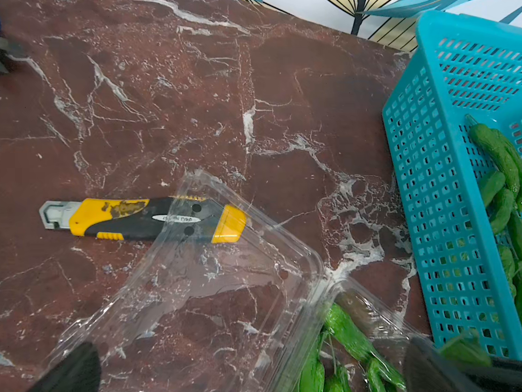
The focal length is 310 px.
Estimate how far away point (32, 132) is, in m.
0.260
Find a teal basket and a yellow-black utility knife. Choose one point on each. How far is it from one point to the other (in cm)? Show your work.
Teal basket: at (501, 74), depth: about 36.9 cm
Yellow-black utility knife: at (114, 220), depth: about 23.8 cm
Gap in the image plane: about 43.0 cm
Depth gap = 36.9 - 23.8 = 13.1 cm
Total distance = sqrt(gap in the image plane^2 + depth gap^2) = sqrt(43.0^2 + 13.1^2) = 45.0 cm
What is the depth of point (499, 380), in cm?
13.3
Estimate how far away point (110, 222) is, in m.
0.237
